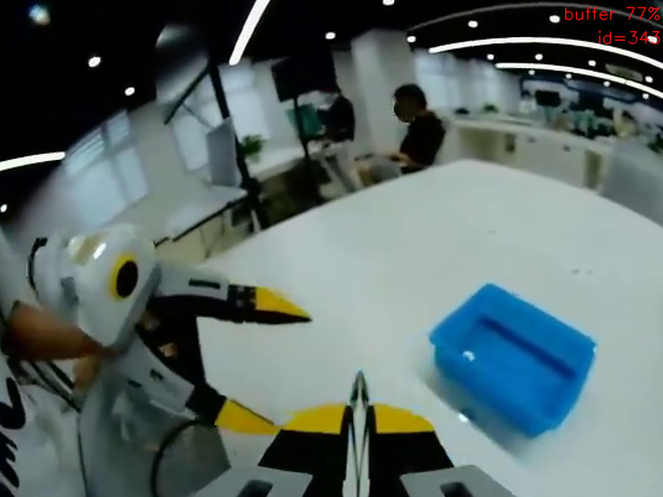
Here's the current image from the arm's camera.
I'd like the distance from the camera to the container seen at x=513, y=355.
Close to 9.4in.
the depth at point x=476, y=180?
That's 30.5in.
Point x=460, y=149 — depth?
It's roughly 115.0in from the lens.
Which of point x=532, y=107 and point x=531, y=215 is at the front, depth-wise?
Point x=531, y=215 is the nearer one.
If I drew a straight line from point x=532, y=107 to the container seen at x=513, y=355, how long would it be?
Roughly 213.8in in a straight line.
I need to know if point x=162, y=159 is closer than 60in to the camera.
no
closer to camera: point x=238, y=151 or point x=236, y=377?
Point x=236, y=377.
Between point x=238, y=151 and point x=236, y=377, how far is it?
About 30.3in.
